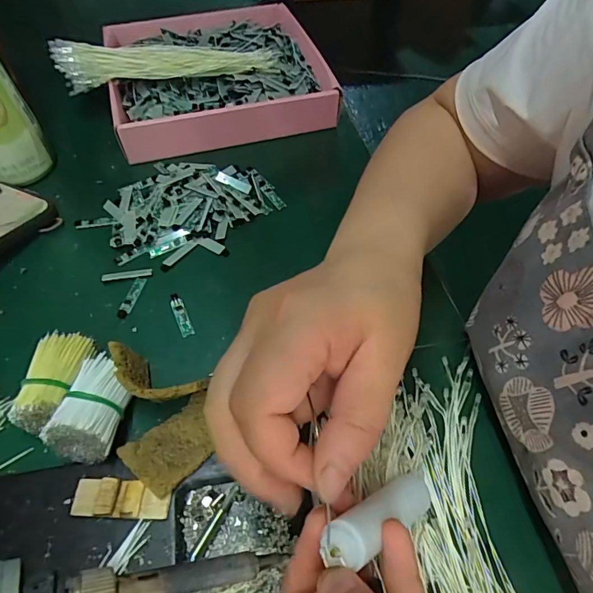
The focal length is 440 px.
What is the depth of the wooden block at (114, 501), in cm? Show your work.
Edges: (74, 495), (171, 500)
Actual size: about 5.1 cm
Size in the image = sqrt((171 - 74)^2 + (500 - 495)^2) = 97 px
Depth = focal length * actual size / size in the image = 440 * 5.1 / 97 = 23.1 cm
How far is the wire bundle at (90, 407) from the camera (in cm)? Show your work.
Edges: (113, 362), (56, 455)
Actual size: about 6.2 cm
Size in the image = sqrt((113 - 56)^2 + (455 - 362)^2) = 109 px
Depth = focal length * actual size / size in the image = 440 * 6.2 / 109 = 25.0 cm
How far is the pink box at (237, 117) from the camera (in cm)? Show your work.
Edges: (111, 116), (337, 79)
Actual size: about 24.8 cm
Size in the image = sqrt((337 - 111)^2 + (116 - 79)^2) = 229 px
Depth = focal length * actual size / size in the image = 440 * 24.8 / 229 = 47.7 cm
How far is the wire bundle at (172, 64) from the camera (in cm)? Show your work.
Edges: (50, 58), (274, 68)
Actual size: about 22.4 cm
Size in the image = sqrt((274 - 50)^2 + (68 - 58)^2) = 224 px
Depth = focal length * actual size / size in the image = 440 * 22.4 / 224 = 44.0 cm
